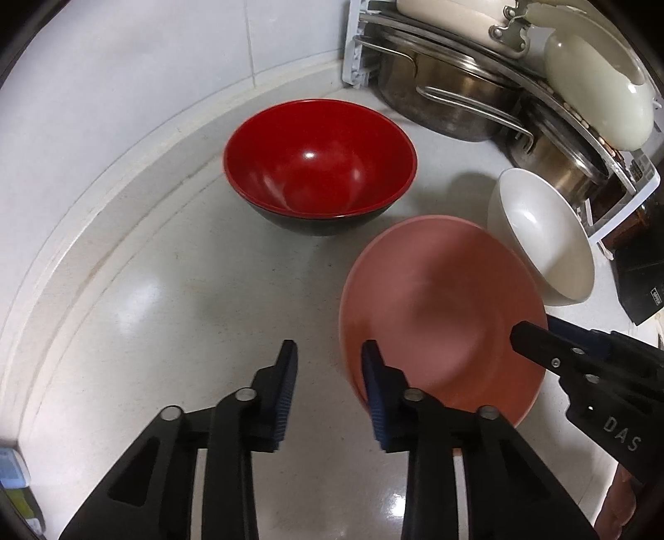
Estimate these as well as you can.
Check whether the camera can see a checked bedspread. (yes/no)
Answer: no
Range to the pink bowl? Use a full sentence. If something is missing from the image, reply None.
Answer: The range from the camera to the pink bowl is 15.6 centimeters.
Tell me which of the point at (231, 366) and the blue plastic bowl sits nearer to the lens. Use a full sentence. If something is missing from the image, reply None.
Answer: None
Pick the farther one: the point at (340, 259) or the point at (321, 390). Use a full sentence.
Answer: Comparing the point at (321, 390) and the point at (340, 259), the more distant object is the point at (340, 259).
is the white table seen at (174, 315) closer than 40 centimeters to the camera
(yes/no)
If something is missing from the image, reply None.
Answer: yes
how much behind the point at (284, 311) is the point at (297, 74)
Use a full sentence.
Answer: The distance from the camera to the point at (297, 74) exceeds that to the point at (284, 311) by 5.6 centimeters.
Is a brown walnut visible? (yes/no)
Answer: no
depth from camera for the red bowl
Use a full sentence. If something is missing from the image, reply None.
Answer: The z-distance from the camera to the red bowl is 18.8 centimeters.
